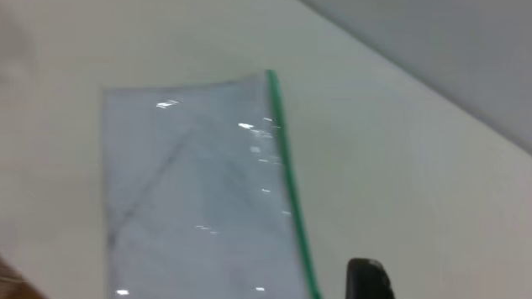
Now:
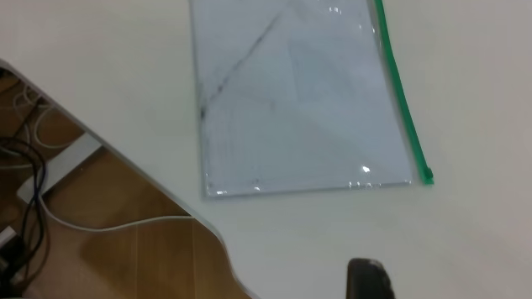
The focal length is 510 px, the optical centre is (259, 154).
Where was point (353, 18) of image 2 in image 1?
[257, 137]
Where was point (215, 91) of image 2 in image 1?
[125, 217]
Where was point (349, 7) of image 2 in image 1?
[254, 125]
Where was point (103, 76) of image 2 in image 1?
[13, 204]
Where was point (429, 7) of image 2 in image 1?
[325, 126]
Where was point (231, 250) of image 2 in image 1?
out of view
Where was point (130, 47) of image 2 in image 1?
[41, 171]
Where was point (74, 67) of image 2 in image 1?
out of view
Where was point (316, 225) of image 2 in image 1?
out of view
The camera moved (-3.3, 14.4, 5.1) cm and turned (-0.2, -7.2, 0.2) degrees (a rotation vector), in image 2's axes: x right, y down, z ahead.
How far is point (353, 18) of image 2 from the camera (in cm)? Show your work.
Match in image 1: (257, 137)
Lens distortion: small
Without the rotation = (257, 137) rotated by (0.2, 7.2, -0.2) degrees = (321, 135)
Parallax in y = 135 - 18 = 117 px
Pixels from centre = 135 - 154 = -19 px
Depth = (focal length × move down - pixels from centre × move ahead) / parallax = (510 × 14.4 - (-19) × 5.1) / 117 = (7344 - (-96.9)) / 117 = 7440.9 / 117 = 63.6 cm
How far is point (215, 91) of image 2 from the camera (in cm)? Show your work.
Match in image 1: (125, 217)
Lens distortion: small
Without the rotation = (125, 217) rotated by (0.2, 7.2, -0.2) degrees = (192, 214)
Parallax in y = 214 - 91 = 123 px
Pixels from centre = 214 - 154 = 60 px
Depth = (focal length × move down - pixels from centre × move ahead) / parallax = (510 × 14.4 - 60 × 5.1) / 123 = (7344 - 306) / 123 = 7038 / 123 = 57.2 cm
